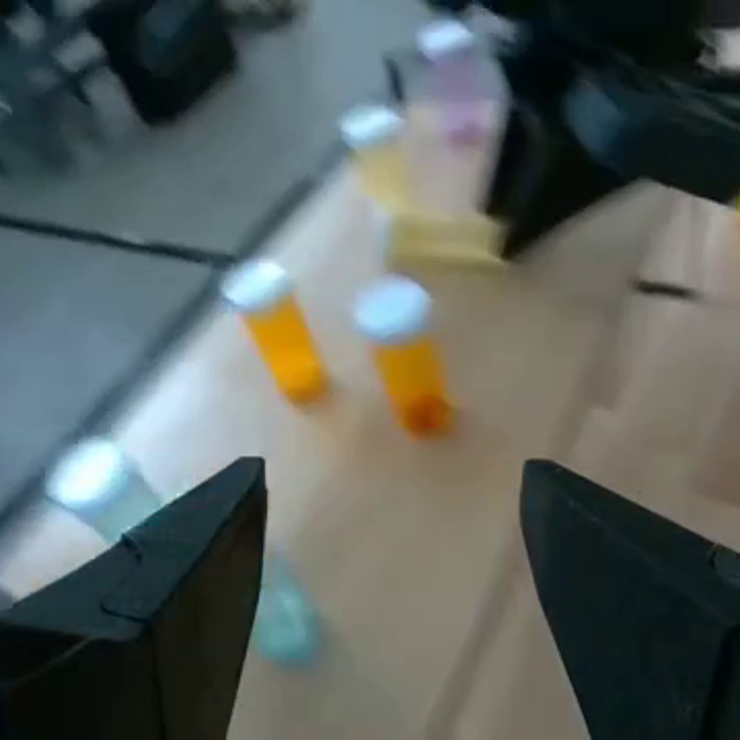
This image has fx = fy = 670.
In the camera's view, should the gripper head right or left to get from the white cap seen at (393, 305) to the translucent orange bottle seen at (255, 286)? left
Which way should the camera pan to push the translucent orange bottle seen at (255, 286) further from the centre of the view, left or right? right
